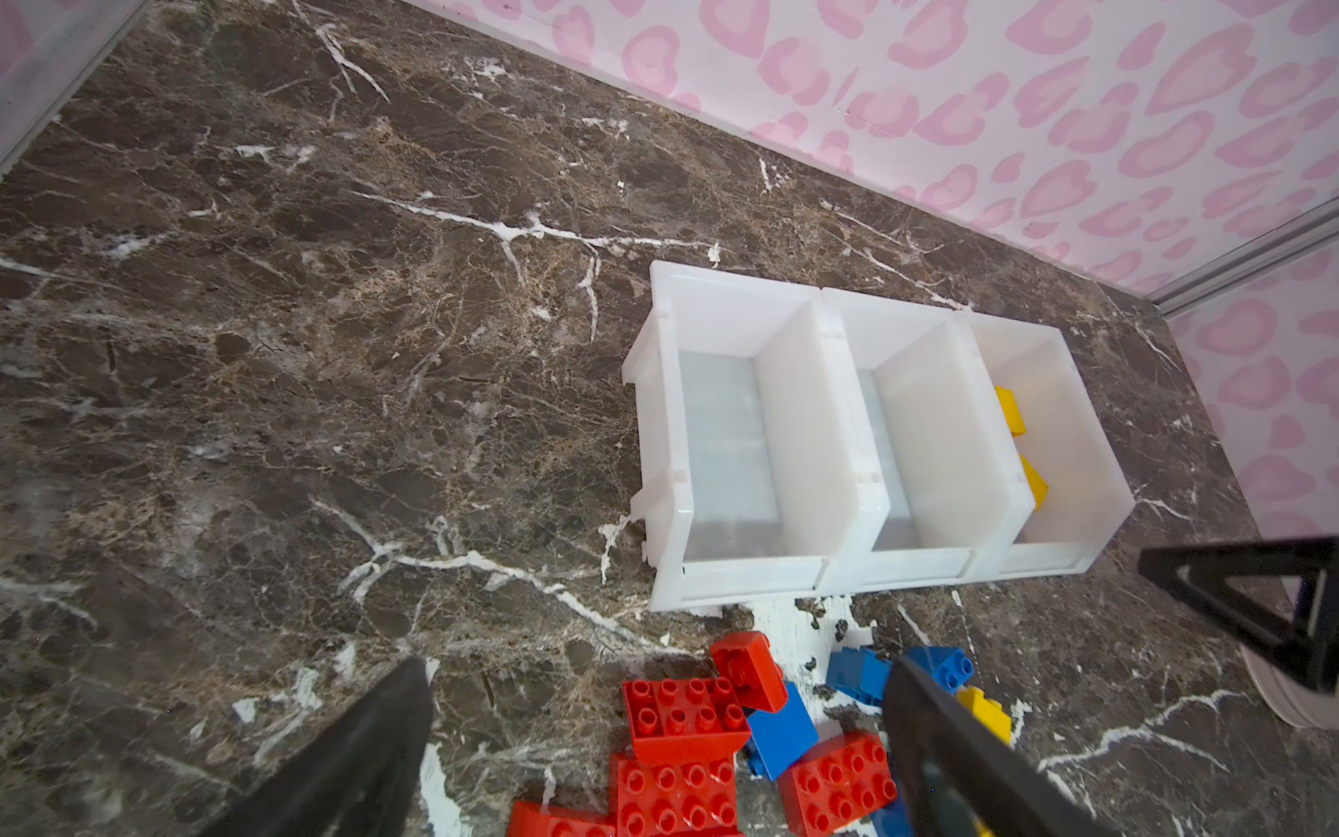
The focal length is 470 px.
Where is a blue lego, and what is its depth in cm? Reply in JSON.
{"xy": [783, 730], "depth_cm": 26.4}
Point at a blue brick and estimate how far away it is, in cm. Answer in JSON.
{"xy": [941, 660], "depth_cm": 29.0}
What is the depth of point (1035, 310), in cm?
54.4
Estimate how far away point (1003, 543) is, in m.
0.315
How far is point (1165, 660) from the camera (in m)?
0.406
